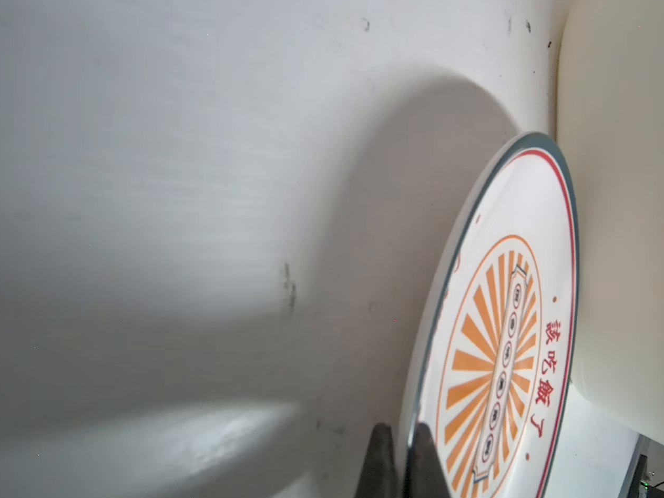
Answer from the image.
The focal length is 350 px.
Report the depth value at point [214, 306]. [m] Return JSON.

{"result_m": 0.076}

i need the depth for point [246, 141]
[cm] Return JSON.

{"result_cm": 7.5}

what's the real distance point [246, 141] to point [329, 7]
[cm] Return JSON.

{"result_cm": 3.8}

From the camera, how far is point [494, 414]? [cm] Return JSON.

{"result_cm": 15.9}

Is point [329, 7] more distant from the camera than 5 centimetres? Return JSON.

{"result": true}

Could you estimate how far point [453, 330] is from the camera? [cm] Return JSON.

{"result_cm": 11.8}

